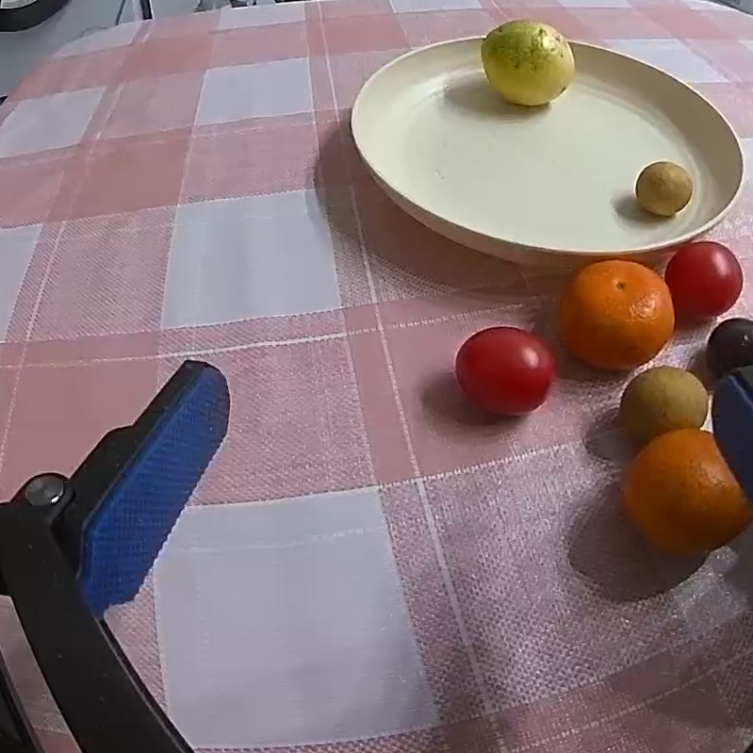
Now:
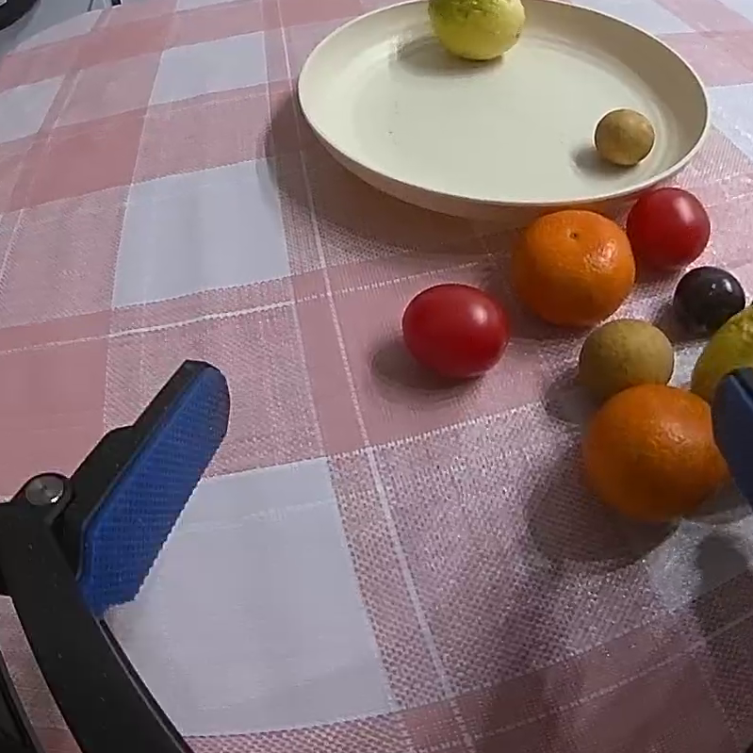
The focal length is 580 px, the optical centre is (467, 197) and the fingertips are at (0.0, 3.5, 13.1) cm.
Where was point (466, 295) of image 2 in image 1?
[517, 338]
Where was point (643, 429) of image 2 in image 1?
[682, 470]
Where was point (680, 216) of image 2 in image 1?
[717, 269]
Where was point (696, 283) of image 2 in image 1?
[729, 333]
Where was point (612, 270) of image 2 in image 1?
[655, 319]
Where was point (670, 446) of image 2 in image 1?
[709, 487]
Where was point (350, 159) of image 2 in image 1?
[402, 197]
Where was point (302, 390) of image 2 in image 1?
[354, 421]
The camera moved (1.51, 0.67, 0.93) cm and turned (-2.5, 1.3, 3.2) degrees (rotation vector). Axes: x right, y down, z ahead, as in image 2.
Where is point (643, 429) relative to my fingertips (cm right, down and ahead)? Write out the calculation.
In image 1: (682, 470)
Lens distortion: too large to triangulate
Estimated depth ≈ 13.1 cm
Right of the camera ≈ 4.4 cm
Down from the camera ≈ 5.8 cm
Offset = (right, down, depth) − fingertips = (4.4, 5.8, 13.1) − (0.0, 3.5, 13.1) = (4.4, 2.3, 0.0) cm
Would closing now pinch that exact spot? no
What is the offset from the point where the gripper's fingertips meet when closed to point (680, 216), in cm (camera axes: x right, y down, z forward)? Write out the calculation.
In image 1: (717, 269)
Lens distortion: too large to triangulate
Estimated depth ≈ 20.2 cm
Right of the camera ≈ 7.8 cm
Down from the camera ≈ 0.7 cm
Offset = (right, down, depth) − fingertips = (7.8, 0.7, 20.2) − (0.0, 3.5, 13.1) = (7.8, -2.8, 7.1) cm
Would closing now pinch that exact spot? no
